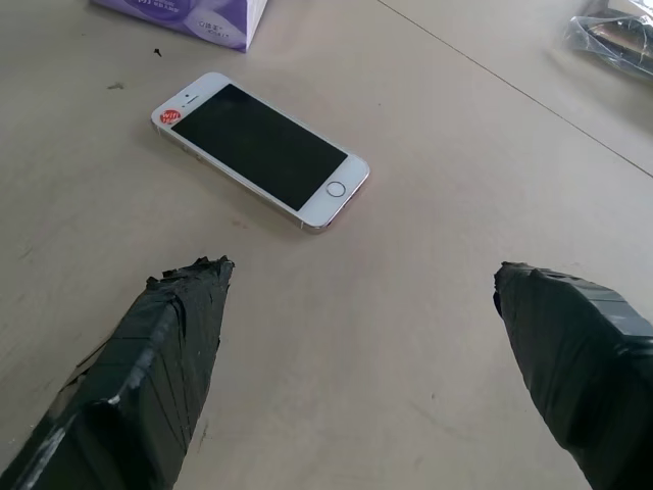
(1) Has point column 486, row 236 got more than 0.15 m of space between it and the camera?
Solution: yep
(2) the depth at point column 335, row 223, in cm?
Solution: 20.4 cm, roughly.
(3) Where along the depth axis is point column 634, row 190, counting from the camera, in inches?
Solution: Roughly 9.7 in from the viewpoint.
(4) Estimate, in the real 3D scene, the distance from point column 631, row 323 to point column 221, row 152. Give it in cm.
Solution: About 19.3 cm, straight-line.
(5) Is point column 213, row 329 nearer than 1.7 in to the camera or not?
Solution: nope
